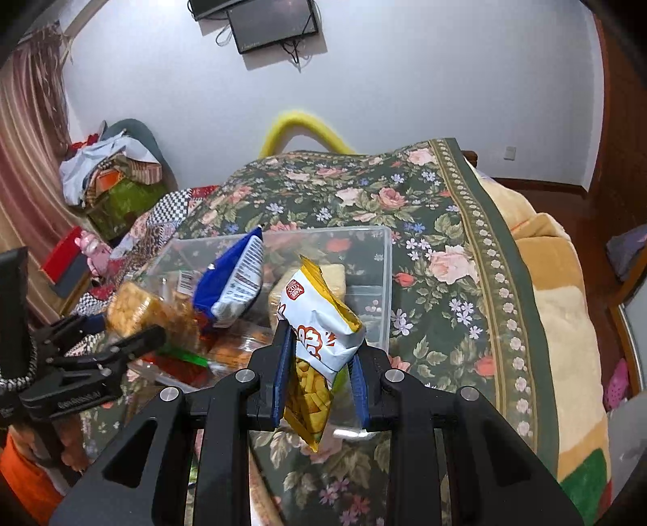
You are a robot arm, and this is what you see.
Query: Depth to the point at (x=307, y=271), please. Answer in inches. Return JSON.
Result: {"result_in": 4.6}
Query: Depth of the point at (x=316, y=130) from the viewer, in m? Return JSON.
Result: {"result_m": 1.171}
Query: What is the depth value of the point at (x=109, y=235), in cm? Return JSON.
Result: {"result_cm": 121.7}
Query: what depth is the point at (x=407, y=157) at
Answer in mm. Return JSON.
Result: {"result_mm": 417}
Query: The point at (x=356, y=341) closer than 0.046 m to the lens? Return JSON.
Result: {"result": false}
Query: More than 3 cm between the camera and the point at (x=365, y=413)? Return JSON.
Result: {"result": true}
